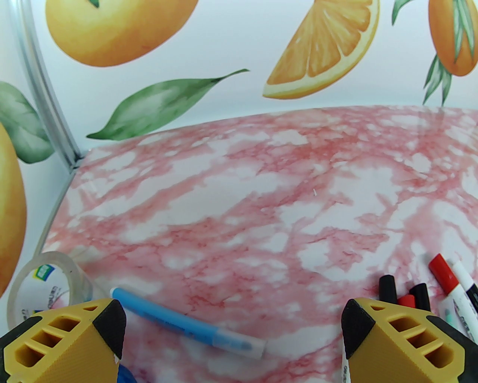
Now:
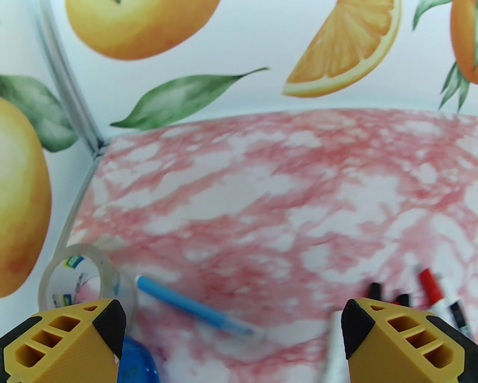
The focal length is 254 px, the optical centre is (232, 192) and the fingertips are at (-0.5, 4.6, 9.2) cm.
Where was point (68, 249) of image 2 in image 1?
[37, 259]
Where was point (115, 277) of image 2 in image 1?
[87, 288]
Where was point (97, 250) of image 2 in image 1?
[67, 258]
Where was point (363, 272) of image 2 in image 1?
[369, 267]
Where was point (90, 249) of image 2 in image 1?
[60, 257]
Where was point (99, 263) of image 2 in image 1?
[68, 272]
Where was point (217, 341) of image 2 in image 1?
[209, 358]
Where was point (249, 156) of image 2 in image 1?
[231, 158]
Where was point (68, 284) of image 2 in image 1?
[40, 299]
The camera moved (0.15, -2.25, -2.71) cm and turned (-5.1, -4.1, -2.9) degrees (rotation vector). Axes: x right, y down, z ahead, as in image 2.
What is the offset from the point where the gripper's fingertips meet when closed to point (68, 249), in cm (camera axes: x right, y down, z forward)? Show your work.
Match in image 1: (37, 259)
Lens distortion: too large to triangulate
Depth by eye ≈ 21.3 cm
Right of the camera ≈ -17.0 cm
Down from the camera ≈ 5.9 cm
From the fingertips = (right, down, depth) - fingertips = (-17.0, 5.9, 21.3) - (-0.5, 4.6, 9.2) = (-16.5, 1.3, 12.1) cm
Is that point where the fingertips would close? no
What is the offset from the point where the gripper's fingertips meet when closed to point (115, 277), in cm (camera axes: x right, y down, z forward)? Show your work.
Match in image 1: (87, 288)
Lens distortion: too large to triangulate
Depth by eye ≈ 19.6 cm
Right of the camera ≈ -10.4 cm
Down from the camera ≈ 7.5 cm
From the fingertips = (right, down, depth) - fingertips = (-10.4, 7.5, 19.6) - (-0.5, 4.6, 9.2) = (-9.9, 2.9, 10.4) cm
Is that point where the fingertips would close? no
